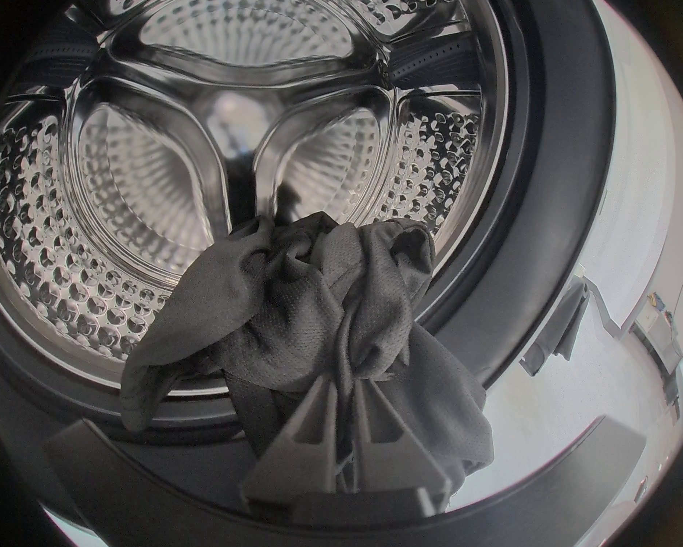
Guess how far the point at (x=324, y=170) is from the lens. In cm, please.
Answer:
27.3 centimetres
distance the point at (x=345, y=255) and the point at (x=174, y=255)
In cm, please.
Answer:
28.2 centimetres
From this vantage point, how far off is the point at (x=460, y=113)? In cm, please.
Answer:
16.7 centimetres
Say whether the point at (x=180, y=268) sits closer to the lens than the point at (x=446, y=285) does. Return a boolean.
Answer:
false
